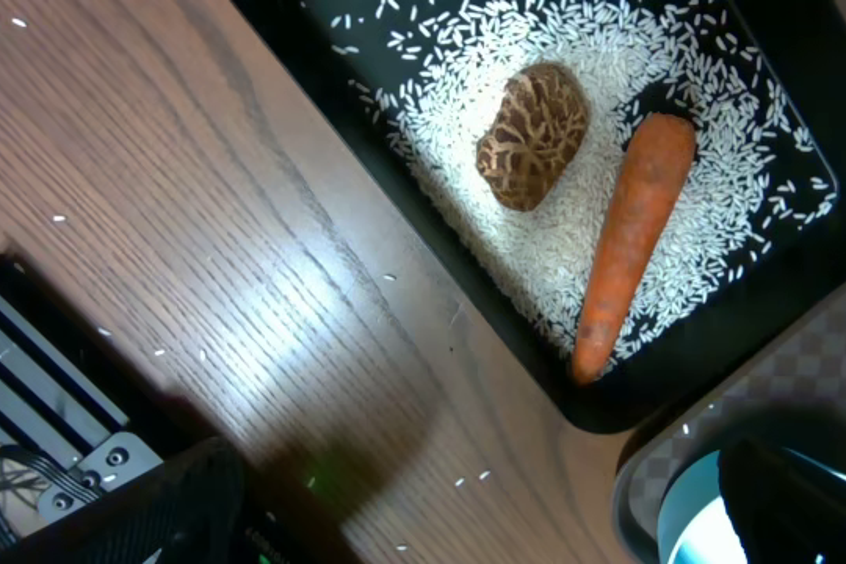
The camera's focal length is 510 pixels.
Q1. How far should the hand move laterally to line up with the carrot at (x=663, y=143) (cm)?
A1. right 7.8 centimetres

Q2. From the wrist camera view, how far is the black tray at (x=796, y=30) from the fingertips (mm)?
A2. 227 millimetres

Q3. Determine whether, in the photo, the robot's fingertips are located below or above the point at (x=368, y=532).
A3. above

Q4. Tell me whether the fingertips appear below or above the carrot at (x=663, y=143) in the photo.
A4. below

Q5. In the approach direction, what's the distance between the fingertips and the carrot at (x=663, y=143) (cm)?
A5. 14.9 centimetres

